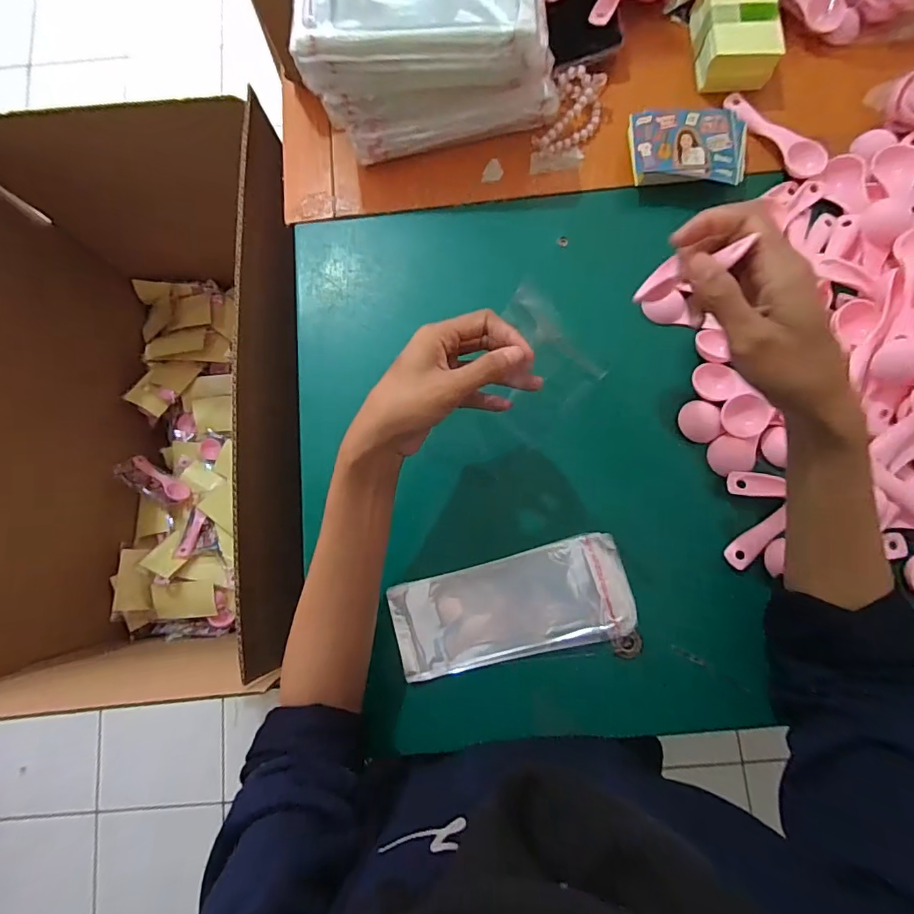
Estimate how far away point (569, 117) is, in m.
0.449
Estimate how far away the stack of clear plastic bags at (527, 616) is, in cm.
38.9
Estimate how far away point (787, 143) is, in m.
0.447
